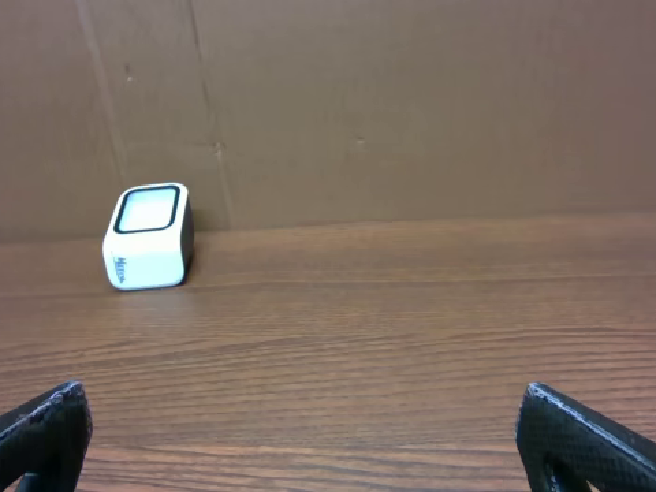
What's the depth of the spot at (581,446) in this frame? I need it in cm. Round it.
8 centimetres
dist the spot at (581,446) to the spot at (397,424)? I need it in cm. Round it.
25 centimetres
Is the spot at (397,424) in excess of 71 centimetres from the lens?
No
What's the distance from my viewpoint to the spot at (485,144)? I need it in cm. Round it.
59 centimetres
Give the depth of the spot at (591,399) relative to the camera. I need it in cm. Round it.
32 centimetres
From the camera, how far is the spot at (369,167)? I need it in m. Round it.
0.61 metres
